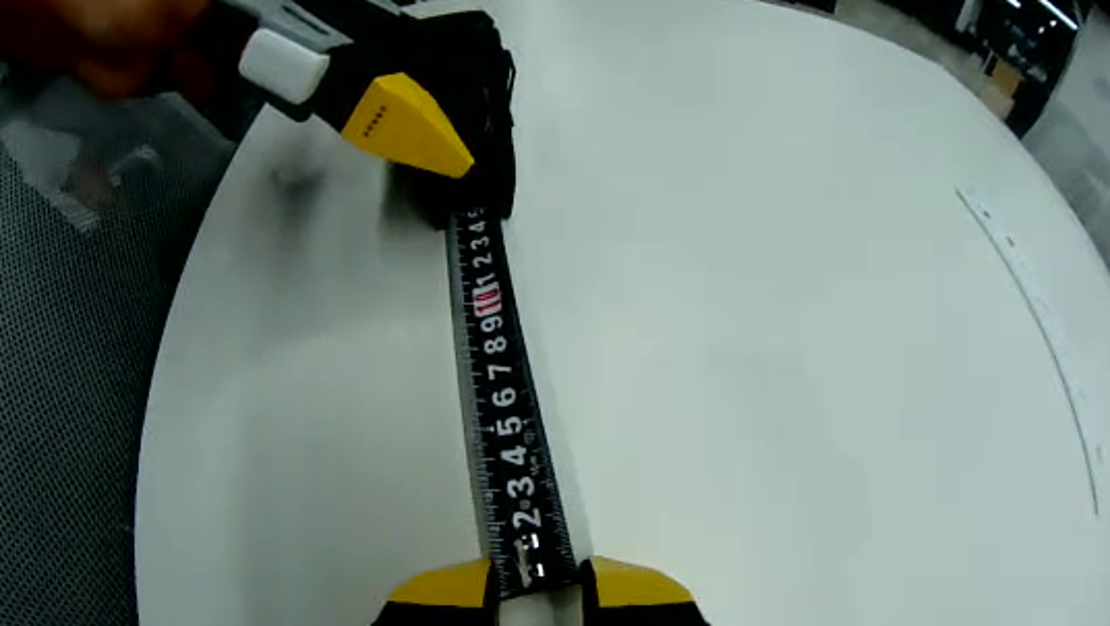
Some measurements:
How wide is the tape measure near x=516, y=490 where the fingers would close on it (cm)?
2.4 cm
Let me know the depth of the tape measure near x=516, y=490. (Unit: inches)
4.9 in
